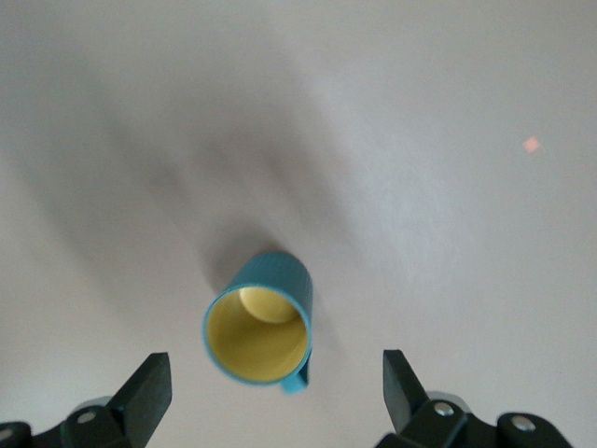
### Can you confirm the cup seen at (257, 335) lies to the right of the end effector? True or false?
false

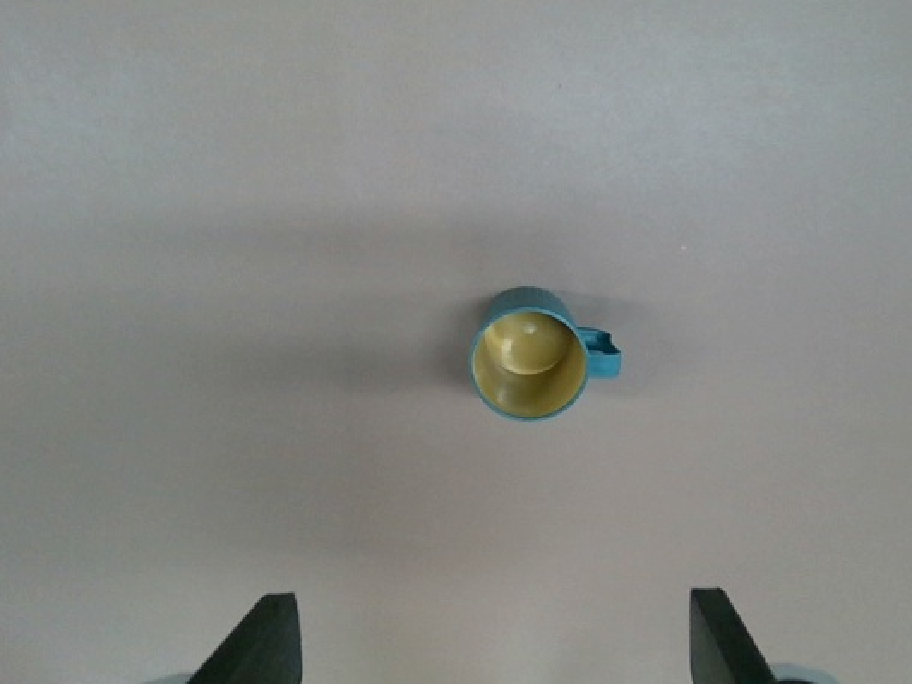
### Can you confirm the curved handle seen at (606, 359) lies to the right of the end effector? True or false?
true

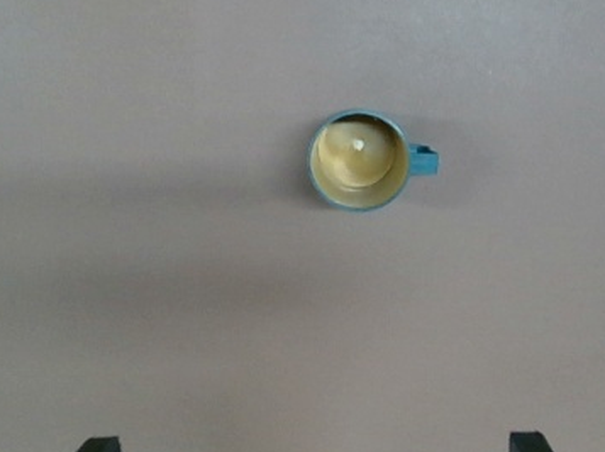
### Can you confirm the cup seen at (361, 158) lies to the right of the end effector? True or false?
true

